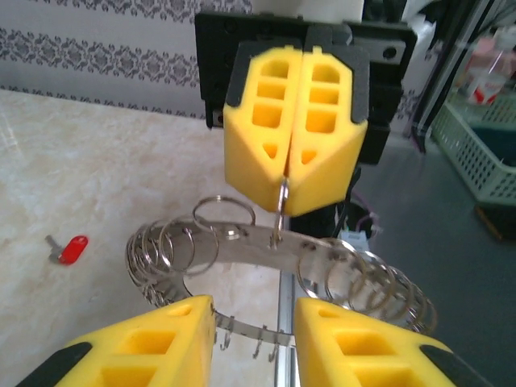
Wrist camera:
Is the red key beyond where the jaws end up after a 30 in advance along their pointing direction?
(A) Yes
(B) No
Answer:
B
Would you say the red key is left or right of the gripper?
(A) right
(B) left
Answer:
B
